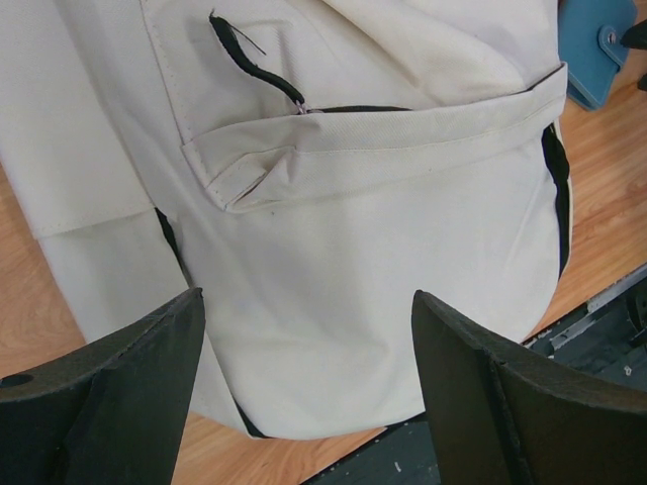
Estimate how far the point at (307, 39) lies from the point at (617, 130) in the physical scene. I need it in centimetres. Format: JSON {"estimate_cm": 35.5}
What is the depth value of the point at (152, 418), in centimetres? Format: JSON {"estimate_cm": 9.8}
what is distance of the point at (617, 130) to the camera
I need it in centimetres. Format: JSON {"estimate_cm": 40.8}
